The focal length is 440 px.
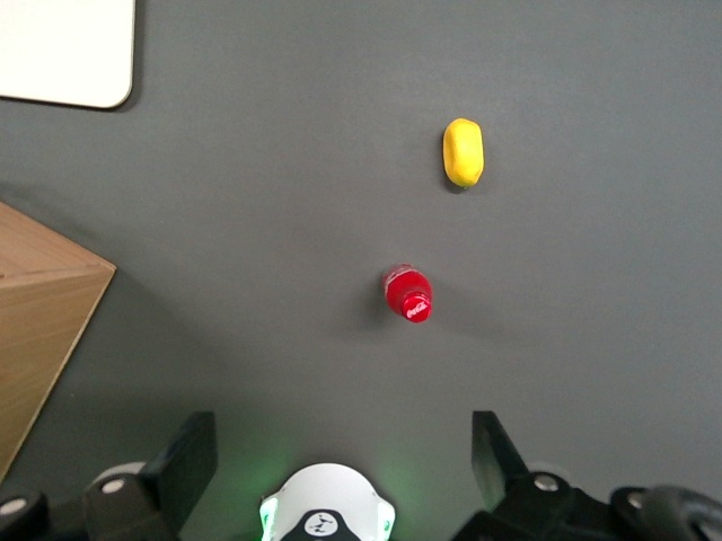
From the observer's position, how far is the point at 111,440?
0.608 m

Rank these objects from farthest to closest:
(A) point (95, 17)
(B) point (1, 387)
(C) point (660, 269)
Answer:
(C) point (660, 269), (A) point (95, 17), (B) point (1, 387)

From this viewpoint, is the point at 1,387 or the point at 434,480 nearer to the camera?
the point at 1,387

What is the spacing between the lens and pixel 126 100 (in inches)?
21.75

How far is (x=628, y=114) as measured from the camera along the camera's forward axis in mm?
570

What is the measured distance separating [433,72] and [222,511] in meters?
0.677

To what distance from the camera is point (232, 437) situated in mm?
612

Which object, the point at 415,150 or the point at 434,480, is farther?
the point at 434,480

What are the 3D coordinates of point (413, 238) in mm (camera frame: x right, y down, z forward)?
(63, -43, 583)

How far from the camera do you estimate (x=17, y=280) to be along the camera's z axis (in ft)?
1.345

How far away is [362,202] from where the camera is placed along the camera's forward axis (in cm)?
57.6

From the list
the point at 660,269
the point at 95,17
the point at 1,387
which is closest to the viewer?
the point at 1,387

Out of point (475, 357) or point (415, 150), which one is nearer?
point (415, 150)

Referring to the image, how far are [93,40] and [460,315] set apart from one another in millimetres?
592

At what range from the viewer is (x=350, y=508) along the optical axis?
55.5 centimetres

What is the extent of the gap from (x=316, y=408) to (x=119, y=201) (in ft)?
1.264

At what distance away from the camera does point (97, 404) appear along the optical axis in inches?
23.67

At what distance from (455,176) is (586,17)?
0.271 metres

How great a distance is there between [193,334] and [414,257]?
31.9 cm

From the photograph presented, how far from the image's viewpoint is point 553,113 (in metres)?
0.567

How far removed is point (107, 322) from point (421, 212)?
1.477ft

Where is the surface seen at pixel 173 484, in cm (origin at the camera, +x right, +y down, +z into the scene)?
(-5.0, 5.5, 11.1)

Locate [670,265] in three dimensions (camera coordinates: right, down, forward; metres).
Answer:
(0.421, -0.007, 0.596)
